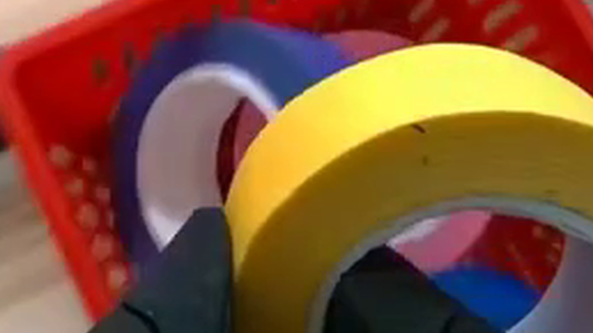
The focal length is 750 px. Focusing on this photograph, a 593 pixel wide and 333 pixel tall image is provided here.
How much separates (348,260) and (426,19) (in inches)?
4.81

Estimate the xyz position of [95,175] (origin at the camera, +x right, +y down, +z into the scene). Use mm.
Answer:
(-46, 2, 165)

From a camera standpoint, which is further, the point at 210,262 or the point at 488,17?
the point at 488,17

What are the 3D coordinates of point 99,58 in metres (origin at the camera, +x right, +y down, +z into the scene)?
(-0.041, -0.023, 0.152)

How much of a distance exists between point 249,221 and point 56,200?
6.0 cm

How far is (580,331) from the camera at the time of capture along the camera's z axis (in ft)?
0.34

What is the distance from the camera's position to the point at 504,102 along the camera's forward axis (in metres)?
0.08

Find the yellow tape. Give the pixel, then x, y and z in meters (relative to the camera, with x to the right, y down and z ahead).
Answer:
(499, 198), at (0.022, 0.003, 0.086)

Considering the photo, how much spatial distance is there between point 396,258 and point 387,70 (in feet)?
0.07

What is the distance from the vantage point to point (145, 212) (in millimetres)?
160

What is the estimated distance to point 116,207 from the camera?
0.16 metres

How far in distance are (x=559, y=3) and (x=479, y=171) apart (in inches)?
3.47

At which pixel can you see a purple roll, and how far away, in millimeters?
[205,104], 154 millimeters

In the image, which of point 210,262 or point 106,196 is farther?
point 106,196

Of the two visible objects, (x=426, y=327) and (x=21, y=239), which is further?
(x=21, y=239)

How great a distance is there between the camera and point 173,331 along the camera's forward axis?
69 mm

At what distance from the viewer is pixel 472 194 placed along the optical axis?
0.277 feet

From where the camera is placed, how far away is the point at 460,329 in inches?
2.90

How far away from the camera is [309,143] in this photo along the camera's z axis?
0.09 m
